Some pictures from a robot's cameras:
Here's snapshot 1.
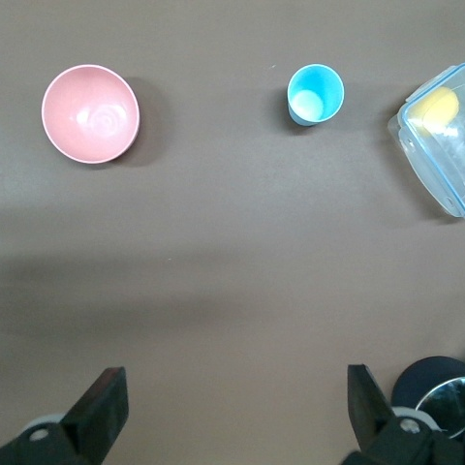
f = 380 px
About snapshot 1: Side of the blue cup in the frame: right.
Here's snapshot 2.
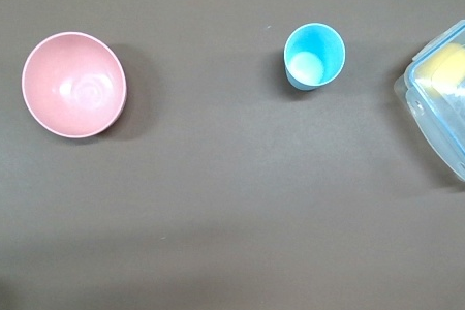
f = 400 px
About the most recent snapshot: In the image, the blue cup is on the right.
